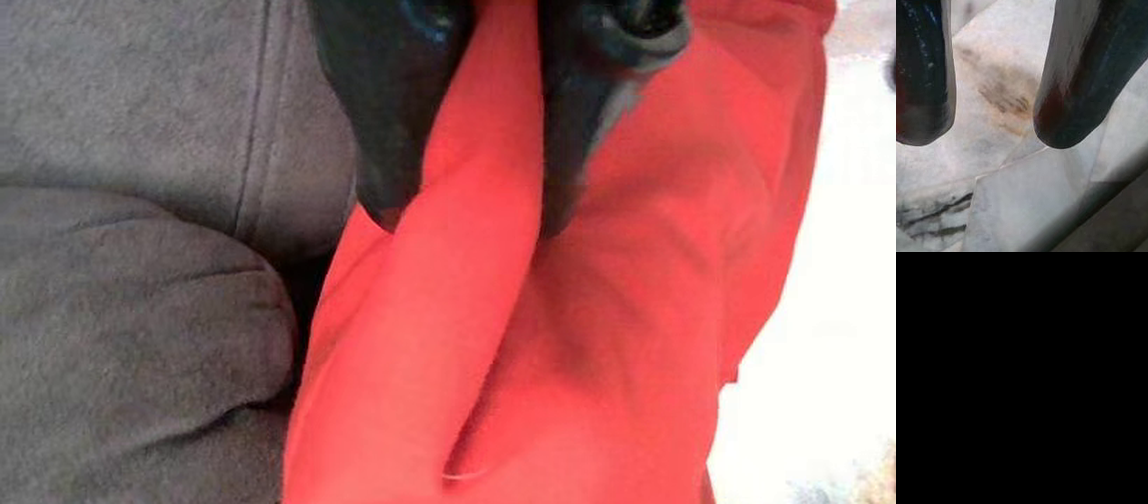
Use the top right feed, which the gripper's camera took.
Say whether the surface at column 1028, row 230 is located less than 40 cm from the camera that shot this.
Nope.
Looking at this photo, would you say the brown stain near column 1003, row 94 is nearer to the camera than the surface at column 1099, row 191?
Yep.
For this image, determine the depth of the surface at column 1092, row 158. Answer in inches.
Approx. 33.1 in.
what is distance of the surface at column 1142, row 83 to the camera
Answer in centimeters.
Approx. 82.8 cm.
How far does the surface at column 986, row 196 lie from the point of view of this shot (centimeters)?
Approx. 74.6 cm.
